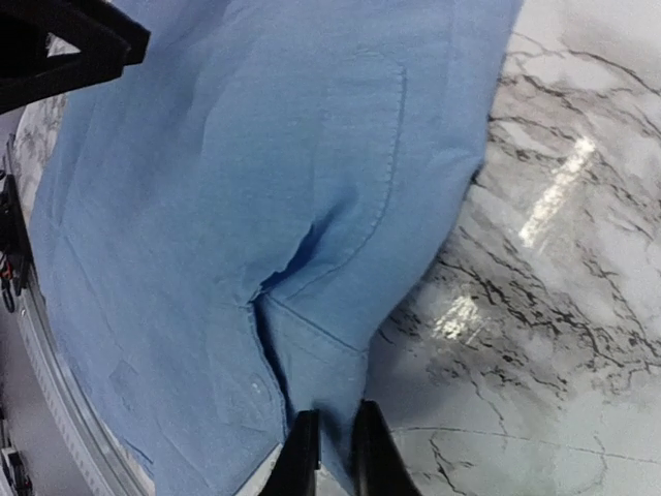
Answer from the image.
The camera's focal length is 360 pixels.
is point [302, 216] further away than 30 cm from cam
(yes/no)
No.
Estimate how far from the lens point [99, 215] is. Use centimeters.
21 cm.
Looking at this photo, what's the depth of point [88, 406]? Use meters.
0.23 m.
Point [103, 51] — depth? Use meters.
0.09 m.
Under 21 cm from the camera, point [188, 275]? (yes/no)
Yes.
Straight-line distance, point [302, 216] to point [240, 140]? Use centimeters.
5 cm.
